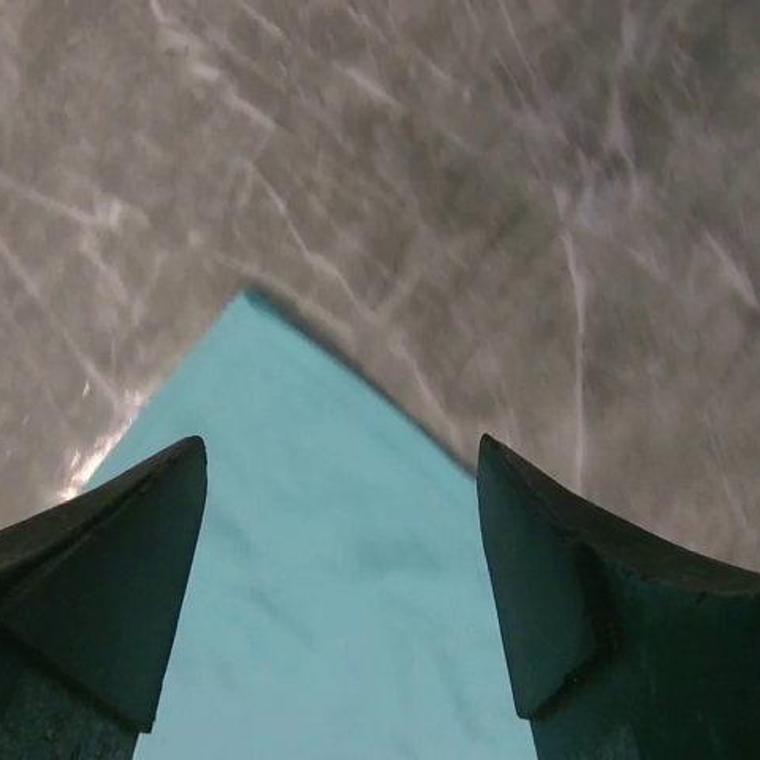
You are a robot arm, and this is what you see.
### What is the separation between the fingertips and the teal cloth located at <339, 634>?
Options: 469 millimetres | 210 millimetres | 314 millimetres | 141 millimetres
141 millimetres

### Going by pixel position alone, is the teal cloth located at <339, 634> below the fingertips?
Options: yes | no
yes

